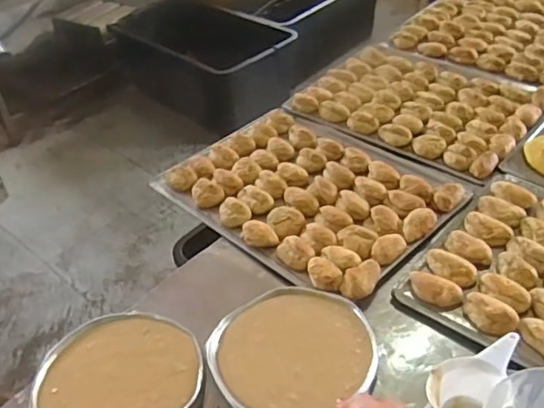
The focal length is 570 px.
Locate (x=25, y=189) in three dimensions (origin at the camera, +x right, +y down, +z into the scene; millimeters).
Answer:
(-1062, -52, 2501)

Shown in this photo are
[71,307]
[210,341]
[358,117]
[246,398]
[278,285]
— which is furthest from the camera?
[71,307]

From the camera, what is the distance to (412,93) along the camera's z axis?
1148 mm

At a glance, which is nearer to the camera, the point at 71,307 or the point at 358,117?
the point at 358,117

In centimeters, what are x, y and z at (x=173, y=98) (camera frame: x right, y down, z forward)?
(-47.1, -50.1, 280.3)

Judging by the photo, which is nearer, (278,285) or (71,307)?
(278,285)

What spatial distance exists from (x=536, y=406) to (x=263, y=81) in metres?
2.058

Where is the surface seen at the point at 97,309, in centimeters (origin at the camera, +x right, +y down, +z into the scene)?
(-58.7, 36.1, 191.8)

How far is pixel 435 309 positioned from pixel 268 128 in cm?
50.7

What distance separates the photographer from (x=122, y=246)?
2.163m

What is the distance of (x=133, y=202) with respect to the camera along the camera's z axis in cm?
233.9

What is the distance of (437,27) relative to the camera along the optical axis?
137.9cm

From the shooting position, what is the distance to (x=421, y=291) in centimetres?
74.5

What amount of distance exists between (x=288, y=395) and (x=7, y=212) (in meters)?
2.057

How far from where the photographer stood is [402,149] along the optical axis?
3.362ft

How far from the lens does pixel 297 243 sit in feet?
2.708

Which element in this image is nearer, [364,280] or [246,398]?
[246,398]

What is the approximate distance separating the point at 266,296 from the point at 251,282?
2.39 inches

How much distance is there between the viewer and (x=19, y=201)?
242.0 centimetres

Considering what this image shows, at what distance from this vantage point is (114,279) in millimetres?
2023

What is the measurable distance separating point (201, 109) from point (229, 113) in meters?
0.174

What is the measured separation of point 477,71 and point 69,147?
6.748ft

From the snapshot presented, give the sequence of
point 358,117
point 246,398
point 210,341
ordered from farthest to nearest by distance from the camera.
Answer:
point 358,117 → point 210,341 → point 246,398
